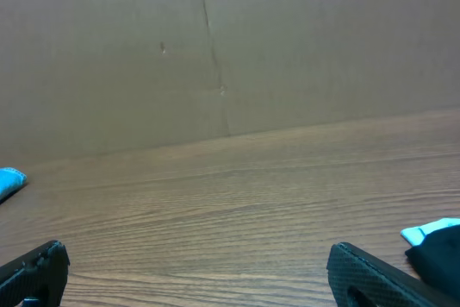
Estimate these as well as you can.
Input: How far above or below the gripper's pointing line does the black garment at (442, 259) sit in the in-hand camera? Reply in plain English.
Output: Offset is 4.3 inches down.
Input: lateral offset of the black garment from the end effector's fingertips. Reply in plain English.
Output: Should be 8.2 inches to the right.
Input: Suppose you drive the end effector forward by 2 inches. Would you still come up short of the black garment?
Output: Yes
